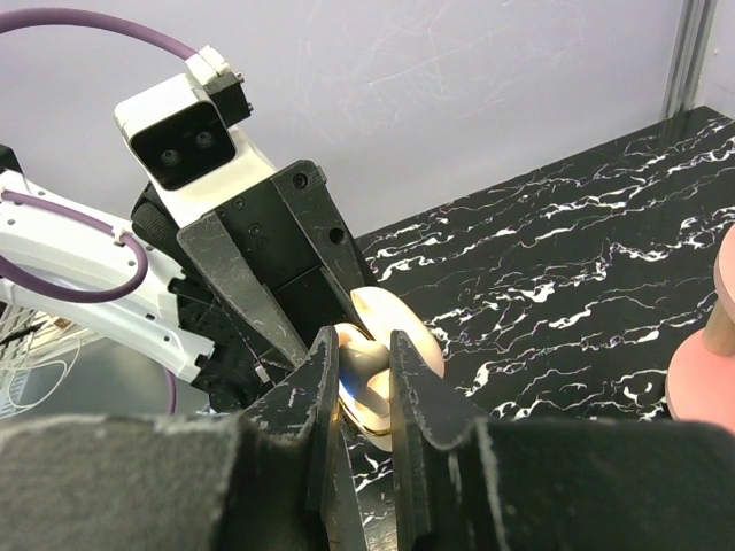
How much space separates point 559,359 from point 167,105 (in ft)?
1.54

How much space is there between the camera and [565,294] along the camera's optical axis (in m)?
0.57

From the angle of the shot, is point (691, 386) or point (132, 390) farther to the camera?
point (132, 390)

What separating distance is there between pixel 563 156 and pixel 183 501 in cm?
85.2

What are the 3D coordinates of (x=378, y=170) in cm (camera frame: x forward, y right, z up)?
(72.8, 1.0, 17.8)

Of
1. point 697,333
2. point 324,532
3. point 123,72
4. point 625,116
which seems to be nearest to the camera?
point 324,532

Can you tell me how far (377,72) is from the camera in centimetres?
62.5

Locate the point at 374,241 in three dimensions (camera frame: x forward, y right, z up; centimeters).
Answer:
(73.2, 0.5, 6.3)

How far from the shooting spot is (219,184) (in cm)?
22.8

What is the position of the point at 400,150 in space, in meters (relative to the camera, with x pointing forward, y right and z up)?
(0.713, 0.045, 0.205)

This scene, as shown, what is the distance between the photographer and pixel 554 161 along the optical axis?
2.519ft

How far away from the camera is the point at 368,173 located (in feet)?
2.39

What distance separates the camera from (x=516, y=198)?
71.0 centimetres

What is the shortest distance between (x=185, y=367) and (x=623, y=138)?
2.424 ft

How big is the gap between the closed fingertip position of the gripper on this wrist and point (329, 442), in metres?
0.07

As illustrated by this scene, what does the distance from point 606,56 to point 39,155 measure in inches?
32.76

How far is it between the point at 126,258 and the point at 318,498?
1.140 ft

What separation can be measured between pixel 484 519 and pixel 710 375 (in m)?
0.51

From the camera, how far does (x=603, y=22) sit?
646mm

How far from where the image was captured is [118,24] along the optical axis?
0.22 meters

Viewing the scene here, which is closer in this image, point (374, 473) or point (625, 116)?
point (374, 473)

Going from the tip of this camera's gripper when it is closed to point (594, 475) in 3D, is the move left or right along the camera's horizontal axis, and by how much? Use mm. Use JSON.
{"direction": "right", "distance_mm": 17}

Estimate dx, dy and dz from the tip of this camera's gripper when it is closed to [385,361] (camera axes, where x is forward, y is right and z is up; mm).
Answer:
(3, 6, -8)

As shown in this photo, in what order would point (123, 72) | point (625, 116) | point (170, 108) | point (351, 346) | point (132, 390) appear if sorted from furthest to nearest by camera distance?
point (625, 116)
point (132, 390)
point (123, 72)
point (170, 108)
point (351, 346)

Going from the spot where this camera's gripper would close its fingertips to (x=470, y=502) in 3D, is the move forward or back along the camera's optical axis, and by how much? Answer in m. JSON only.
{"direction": "back", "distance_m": 0.112}

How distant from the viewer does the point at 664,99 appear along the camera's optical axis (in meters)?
0.76

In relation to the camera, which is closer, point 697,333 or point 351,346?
point 351,346
